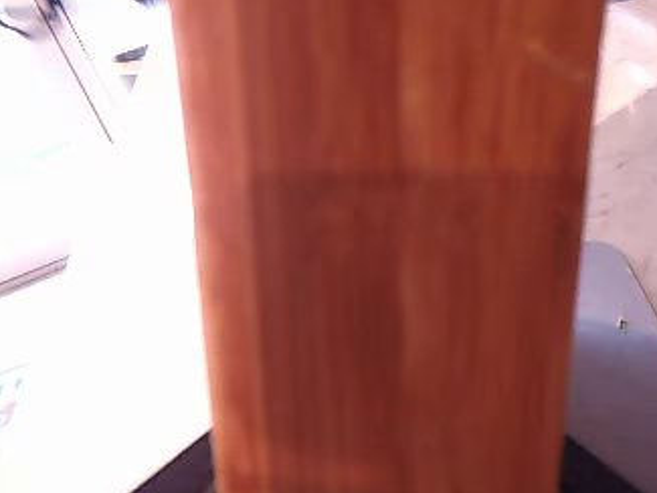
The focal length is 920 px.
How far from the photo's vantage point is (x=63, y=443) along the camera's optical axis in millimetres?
392

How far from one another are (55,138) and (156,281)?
2.583m

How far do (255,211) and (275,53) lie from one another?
1.3 cm

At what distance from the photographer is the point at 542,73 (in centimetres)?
6.9

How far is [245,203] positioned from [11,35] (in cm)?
293.8

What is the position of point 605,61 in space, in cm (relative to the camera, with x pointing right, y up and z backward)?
(16.2, 10.9, -53.2)

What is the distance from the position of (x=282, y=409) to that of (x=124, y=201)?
1.872 feet

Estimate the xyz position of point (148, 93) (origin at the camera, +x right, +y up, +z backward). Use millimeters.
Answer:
(-171, 146, -882)

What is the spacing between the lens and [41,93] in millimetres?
2874

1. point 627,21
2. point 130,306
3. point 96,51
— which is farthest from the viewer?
point 96,51

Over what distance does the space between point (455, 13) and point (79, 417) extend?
37.0 centimetres

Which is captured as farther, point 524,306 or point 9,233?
point 9,233

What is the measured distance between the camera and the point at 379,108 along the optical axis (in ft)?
0.229

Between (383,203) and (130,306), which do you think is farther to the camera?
(130,306)

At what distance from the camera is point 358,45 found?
68mm

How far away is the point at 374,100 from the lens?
70 mm

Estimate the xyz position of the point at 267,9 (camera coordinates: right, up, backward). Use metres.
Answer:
(-0.004, 0.017, -0.067)

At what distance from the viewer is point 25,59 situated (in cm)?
282.3

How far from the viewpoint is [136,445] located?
1.211ft

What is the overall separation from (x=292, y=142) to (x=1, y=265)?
3198 mm

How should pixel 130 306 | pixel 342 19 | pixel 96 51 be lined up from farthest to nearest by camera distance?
1. pixel 96 51
2. pixel 130 306
3. pixel 342 19

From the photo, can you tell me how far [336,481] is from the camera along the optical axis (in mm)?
85
